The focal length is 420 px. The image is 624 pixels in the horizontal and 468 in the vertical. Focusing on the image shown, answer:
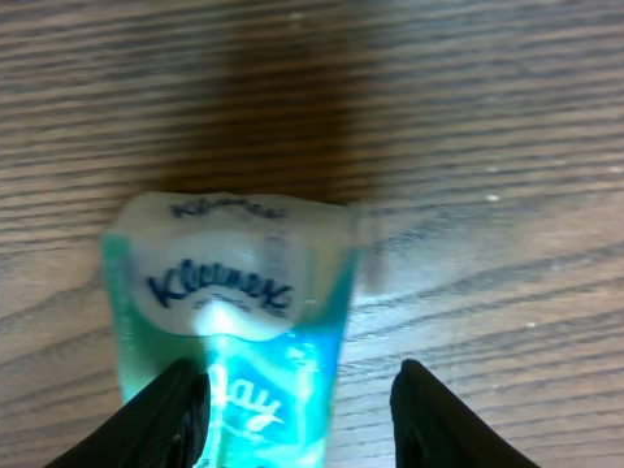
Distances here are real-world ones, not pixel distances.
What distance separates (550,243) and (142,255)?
9.6cm

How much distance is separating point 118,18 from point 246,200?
0.045 m

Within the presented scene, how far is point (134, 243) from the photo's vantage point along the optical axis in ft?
0.273

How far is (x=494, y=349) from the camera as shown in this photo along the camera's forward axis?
0.400 feet

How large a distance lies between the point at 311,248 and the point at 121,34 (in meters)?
0.059

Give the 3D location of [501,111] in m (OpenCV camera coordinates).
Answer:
(0.040, -0.026, 0.093)

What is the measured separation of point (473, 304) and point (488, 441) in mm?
57

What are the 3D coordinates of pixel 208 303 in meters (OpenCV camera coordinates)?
(-0.021, 0.014, 0.084)

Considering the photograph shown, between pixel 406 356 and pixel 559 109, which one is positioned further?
pixel 406 356

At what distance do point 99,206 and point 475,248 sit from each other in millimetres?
94

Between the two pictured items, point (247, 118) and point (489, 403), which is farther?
point (489, 403)

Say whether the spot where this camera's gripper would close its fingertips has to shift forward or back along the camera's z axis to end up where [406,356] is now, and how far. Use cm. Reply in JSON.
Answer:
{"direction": "forward", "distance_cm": 2.9}

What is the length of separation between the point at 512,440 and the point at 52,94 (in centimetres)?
16.4

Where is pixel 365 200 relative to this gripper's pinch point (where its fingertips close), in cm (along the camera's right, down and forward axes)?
(2.0, -4.2, 0.7)

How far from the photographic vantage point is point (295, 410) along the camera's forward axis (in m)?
0.094

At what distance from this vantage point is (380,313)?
0.383 ft

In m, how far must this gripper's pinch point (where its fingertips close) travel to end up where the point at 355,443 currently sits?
0.062

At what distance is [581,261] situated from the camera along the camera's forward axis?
10.9 cm

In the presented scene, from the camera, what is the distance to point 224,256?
0.268 ft

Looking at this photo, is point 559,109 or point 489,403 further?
point 489,403

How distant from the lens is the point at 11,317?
0.387 feet

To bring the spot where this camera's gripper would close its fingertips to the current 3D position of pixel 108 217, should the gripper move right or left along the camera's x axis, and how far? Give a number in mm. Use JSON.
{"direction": "left", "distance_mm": 44}

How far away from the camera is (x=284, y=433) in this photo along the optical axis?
0.314 ft

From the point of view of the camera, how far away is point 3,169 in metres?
0.098

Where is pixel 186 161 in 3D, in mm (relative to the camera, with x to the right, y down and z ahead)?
(-29, -17, 97)
